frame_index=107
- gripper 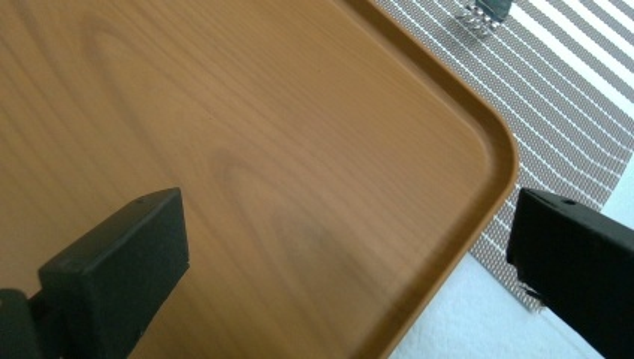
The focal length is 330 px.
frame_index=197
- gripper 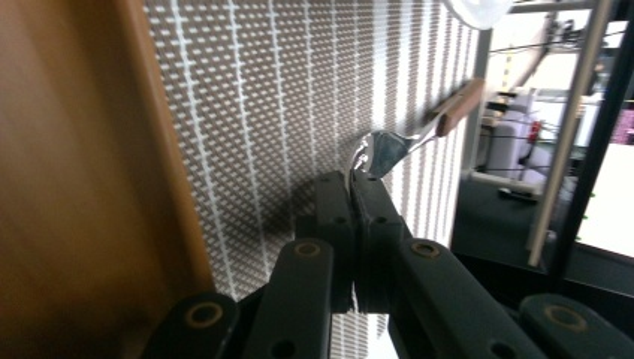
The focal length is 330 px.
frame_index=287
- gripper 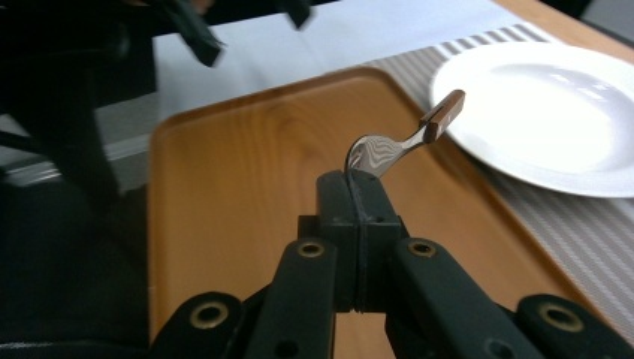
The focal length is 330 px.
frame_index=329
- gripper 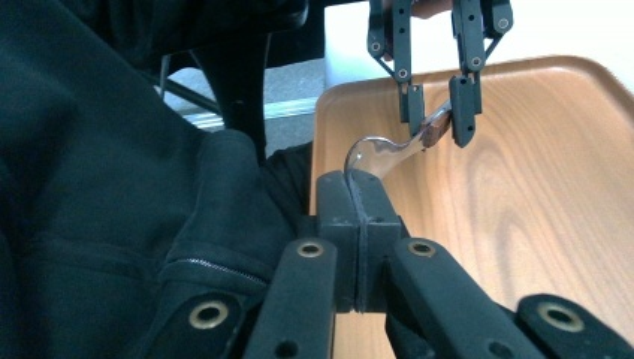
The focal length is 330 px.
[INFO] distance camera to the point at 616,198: 223 millimeters
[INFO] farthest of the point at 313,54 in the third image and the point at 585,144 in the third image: The point at 313,54 in the third image
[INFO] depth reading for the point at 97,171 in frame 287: 475 millimeters
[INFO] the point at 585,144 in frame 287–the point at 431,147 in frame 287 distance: 130 millimeters
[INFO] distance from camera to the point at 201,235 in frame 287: 259 millimeters
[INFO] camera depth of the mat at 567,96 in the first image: 205 millimeters
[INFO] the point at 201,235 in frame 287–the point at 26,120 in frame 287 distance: 305 millimeters
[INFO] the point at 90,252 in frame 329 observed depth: 196 millimeters
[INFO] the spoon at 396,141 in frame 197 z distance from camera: 125 millimeters
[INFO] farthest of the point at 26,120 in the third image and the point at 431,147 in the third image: The point at 26,120 in the third image
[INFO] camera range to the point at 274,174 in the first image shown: 156 millimeters
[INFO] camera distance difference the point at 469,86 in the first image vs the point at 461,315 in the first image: 24 millimeters
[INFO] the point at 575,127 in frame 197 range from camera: 983 millimeters
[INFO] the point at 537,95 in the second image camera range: 2700 millimeters
